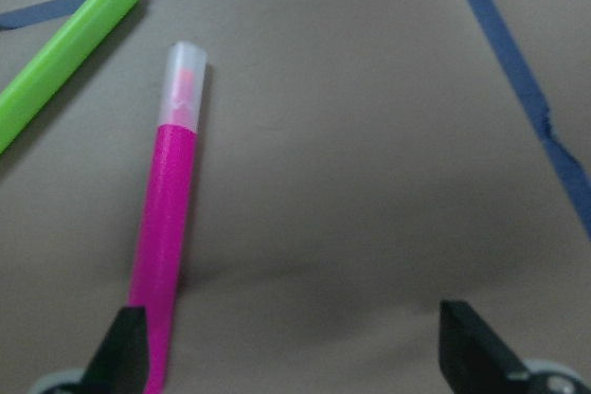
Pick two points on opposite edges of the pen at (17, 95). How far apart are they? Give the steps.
Real size ≈ 1.5 cm
Opposite edges: (7, 86), (36, 112)
Size in the image = √((36 − 7)² + (112 − 86)²) = 39 px
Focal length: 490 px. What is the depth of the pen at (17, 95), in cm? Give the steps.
Distance from the camera = focal length × real size / size in the image = 490 × 1.5 / 39 = 18.8 cm
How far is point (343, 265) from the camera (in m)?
0.175
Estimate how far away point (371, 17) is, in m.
0.207
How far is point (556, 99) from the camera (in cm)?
18.8
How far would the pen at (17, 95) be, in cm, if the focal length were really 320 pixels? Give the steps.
Distance from the camera = focal length × real size / size in the image = 320 × 1.5 / 39 = 12.3 cm
